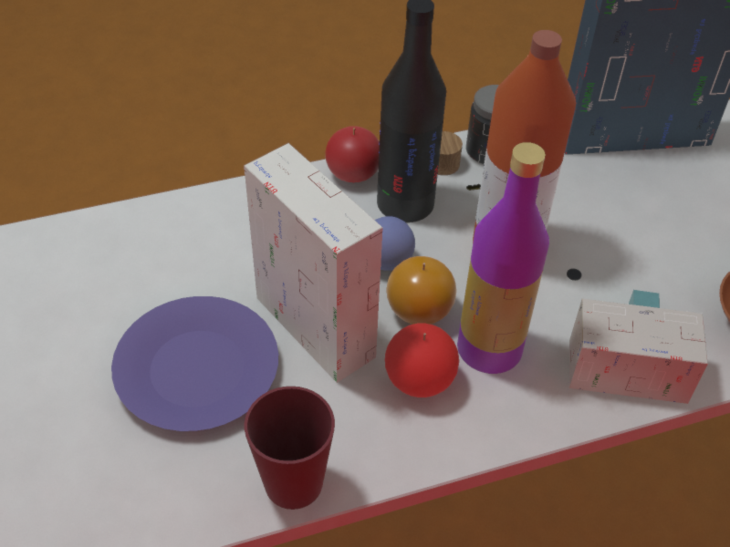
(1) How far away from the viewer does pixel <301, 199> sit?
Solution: roughly 97.1 cm
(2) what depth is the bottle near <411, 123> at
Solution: roughly 112.9 cm
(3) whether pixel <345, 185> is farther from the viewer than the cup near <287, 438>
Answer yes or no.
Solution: yes
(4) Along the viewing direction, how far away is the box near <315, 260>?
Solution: roughly 97.3 cm
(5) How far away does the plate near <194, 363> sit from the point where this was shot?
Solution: roughly 109.8 cm
